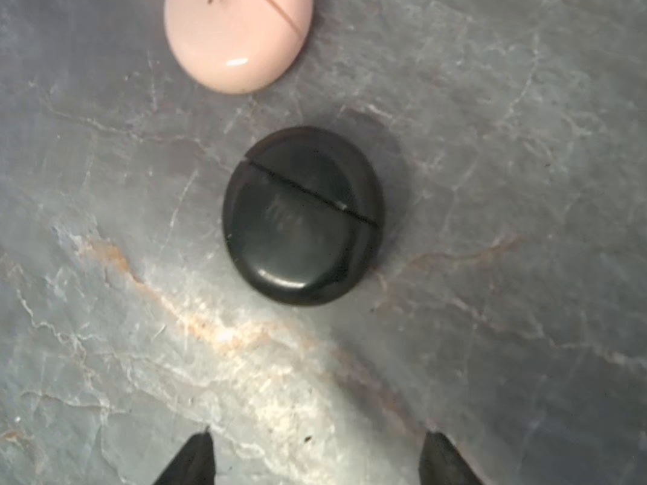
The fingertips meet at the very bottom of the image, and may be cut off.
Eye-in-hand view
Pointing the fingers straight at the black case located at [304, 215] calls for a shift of 0.2 cm to the left and 3.9 cm up.
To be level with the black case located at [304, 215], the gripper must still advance 3.9 cm.
